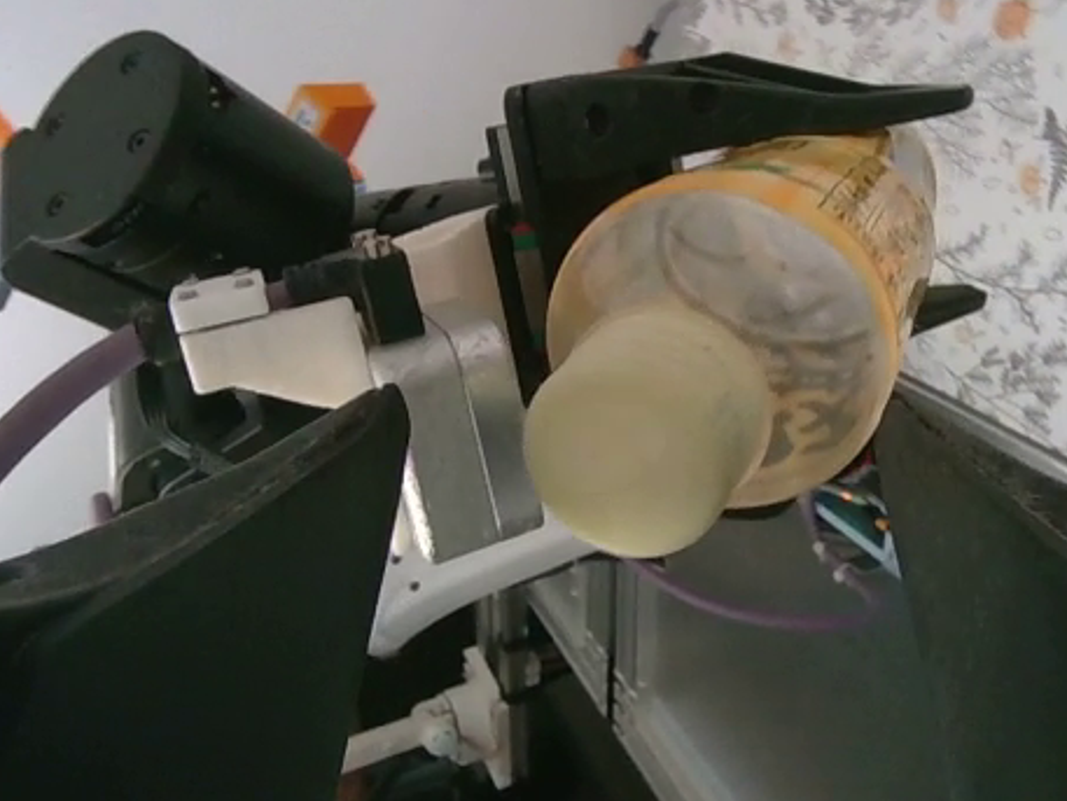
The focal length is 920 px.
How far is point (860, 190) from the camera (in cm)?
17.3
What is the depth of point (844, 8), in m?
0.565
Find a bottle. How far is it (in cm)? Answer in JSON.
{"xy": [722, 419], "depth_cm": 11.6}
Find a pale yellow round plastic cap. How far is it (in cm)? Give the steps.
Location: (650, 426)
Opposite edges: (568, 524), (731, 335)
Size in the image = √((731 − 568)² + (524 − 335)²) = 250 px
Real size ≈ 3.3 cm
Depth = focal length × real size / size in the image = 920 × 3.3 / 250 = 12.1 cm
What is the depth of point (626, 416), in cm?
11.7
